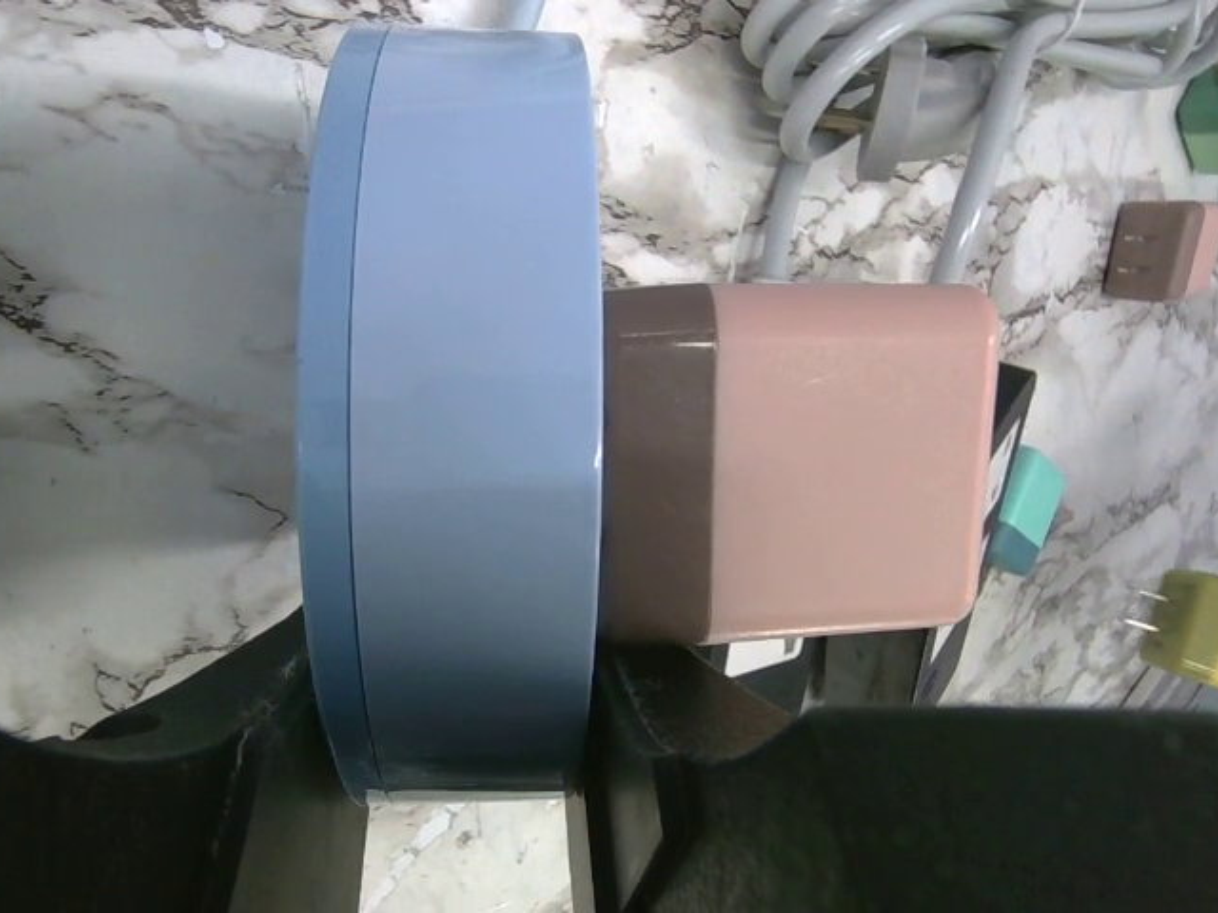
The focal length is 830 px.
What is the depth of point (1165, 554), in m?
0.508
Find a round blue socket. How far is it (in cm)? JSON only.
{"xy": [451, 400], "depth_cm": 7.5}
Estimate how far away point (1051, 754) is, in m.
0.033
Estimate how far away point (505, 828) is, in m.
0.243
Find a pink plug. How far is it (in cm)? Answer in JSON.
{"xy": [805, 457], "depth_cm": 8.8}
